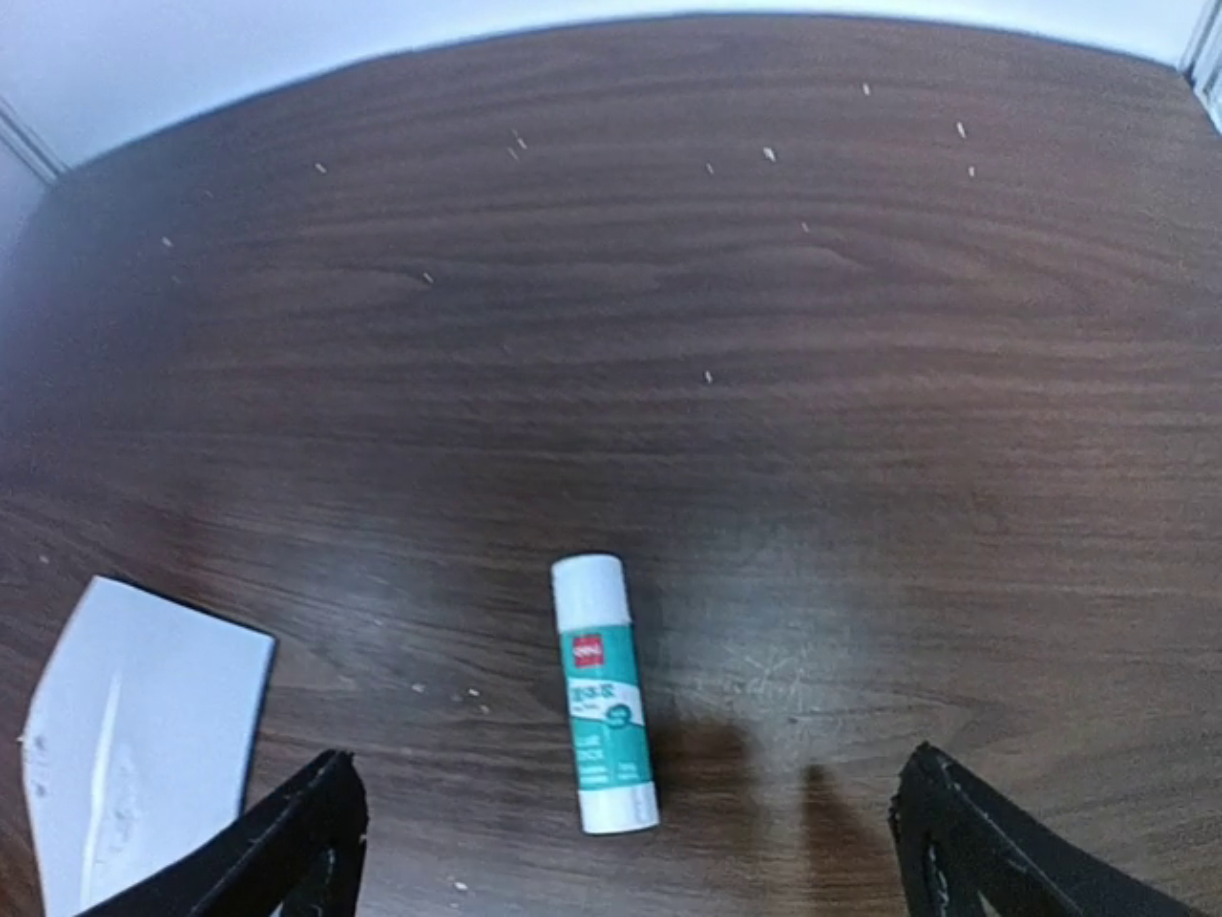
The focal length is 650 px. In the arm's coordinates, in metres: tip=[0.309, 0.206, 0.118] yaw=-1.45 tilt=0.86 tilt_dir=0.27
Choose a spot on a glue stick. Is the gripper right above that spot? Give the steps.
Glue stick: at (606, 694)
Spot straight below the gripper: (690, 765)
Gap right in the picture ≈ -0.023 m
Gap up in the picture ≈ 0.023 m
Picture right, in the arm's axes = (cos(yaw), sin(yaw)) = (cos(-1.45), sin(-1.45)) = (0.121, -0.993)
Picture up, in the arm's axes = (-sin(yaw), cos(yaw)) = (0.993, 0.121)
Move = gap right * picture right + gap up * picture up = -0.023 * (0.121, -0.993) + 0.023 * (0.993, 0.121) = (0.020, 0.026) m
Goal = tip + move = (0.309, 0.206) + (0.020, 0.026) = (0.329, 0.232) m
Length of the move = sqrt(0.020^2 + 0.026^2) = 0.033 m
Lined up (within 0.02 m)? 0.033 >= 0.02, so no
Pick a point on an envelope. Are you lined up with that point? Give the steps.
Envelope: at (134, 747)
Spot straight below the gripper: (690, 765)
Gap right in the picture ≈ -0.250 m
Gap up in the picture ≈ -0.019 m, after correcting for the viewing angle (in raw pixels, the point is above the landing spot)
Picture right, in the arm's axes = (cos(yaw), sin(yaw)) = (cos(-1.45), sin(-1.45)) = (0.121, -0.993)
Picture up, in the arm's axes = (-sin(yaw), cos(yaw)) = (0.993, 0.121)
Move = gap right * picture right + gap up * picture up = -0.250 * (0.121, -0.993) + (-0.019) * (0.993, 0.121) = (-0.049, 0.246) m
Goal = tip + move = (0.309, 0.206) + (-0.049, 0.246) = (0.260, 0.452) m
Length of the move = sqrt((-0.049)^2 + 0.246^2) = 0.251 m
Lined up (within 0.02 m)? 0.251 >= 0.02, so no
